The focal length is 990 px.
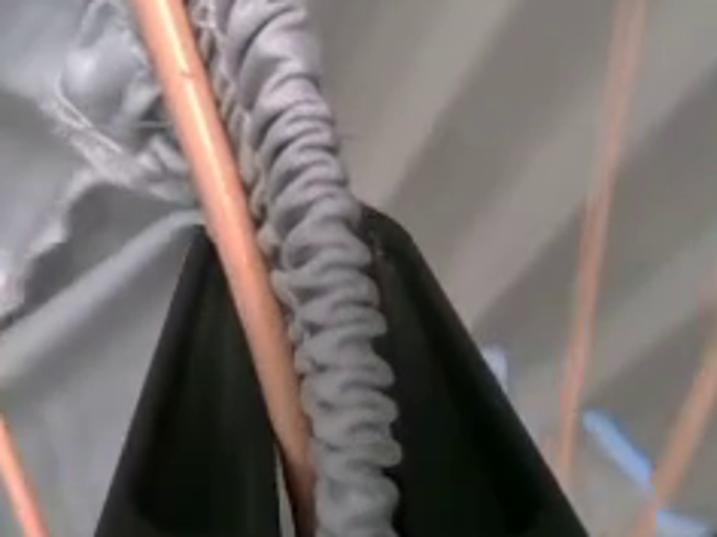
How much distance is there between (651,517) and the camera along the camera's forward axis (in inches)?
56.53

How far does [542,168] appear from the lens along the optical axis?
1.213 meters

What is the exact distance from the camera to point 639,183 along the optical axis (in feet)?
3.728

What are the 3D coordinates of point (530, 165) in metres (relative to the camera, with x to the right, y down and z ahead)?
(0.199, -0.124, 1.224)

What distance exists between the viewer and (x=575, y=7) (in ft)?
3.522

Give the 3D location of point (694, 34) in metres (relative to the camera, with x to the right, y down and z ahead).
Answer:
(0.325, -0.231, 1.025)

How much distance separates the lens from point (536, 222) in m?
1.249

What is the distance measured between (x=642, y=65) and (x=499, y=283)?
0.375 meters

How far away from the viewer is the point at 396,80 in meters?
1.258

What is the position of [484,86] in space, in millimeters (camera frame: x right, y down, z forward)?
(141, -214, 1187)

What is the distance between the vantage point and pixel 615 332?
4.175 feet

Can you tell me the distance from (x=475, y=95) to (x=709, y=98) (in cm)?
26.4

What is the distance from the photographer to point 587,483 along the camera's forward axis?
4.806 ft

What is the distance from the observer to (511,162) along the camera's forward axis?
48.69 inches
